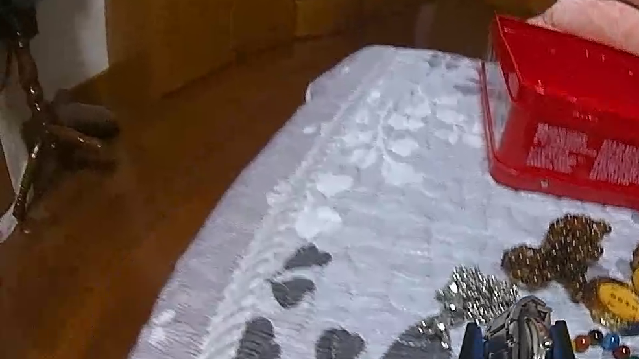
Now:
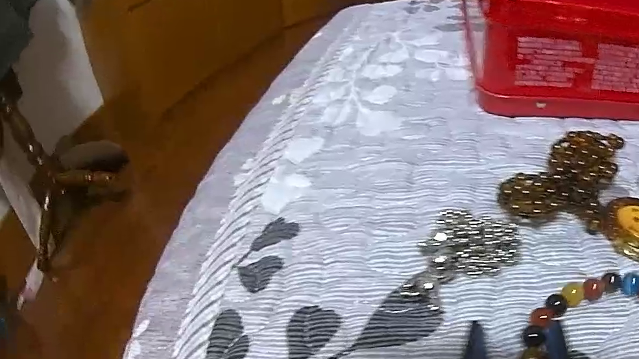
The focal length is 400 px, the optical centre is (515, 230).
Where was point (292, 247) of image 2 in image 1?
[323, 274]
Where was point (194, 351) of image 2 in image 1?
[223, 348]
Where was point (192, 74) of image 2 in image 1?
[198, 64]
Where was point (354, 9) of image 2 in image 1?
[380, 49]
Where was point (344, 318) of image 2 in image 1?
[367, 343]
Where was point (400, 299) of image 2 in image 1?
[416, 335]
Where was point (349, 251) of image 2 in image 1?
[373, 286]
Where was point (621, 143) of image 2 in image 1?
[607, 229]
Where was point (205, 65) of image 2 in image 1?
[212, 58]
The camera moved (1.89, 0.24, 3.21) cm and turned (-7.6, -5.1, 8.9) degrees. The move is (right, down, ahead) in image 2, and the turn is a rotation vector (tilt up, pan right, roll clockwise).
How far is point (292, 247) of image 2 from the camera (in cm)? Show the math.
Same point in image 1: (323, 274)
Lens distortion: too large to triangulate
Depth by eye ≈ 13.9 cm
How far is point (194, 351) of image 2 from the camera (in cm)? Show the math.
Same point in image 1: (223, 348)
Lens distortion: too large to triangulate
Depth by eye ≈ 10.2 cm
